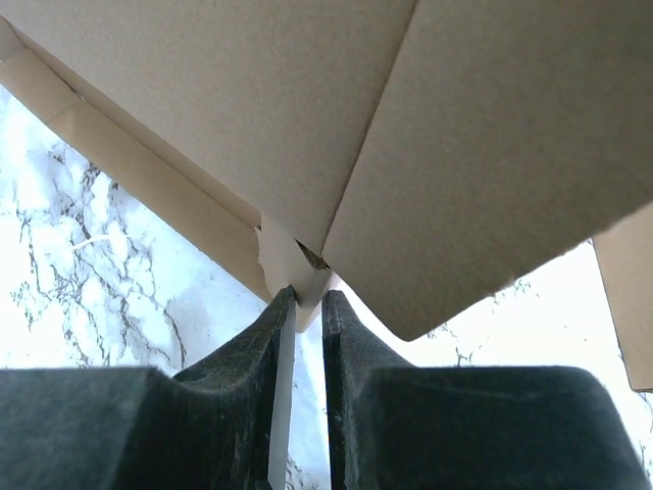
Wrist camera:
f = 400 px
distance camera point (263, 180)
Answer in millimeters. 107
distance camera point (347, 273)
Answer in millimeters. 108
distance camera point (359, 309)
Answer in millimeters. 235
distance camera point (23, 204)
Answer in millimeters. 217
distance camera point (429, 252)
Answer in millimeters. 85
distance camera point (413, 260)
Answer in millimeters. 89
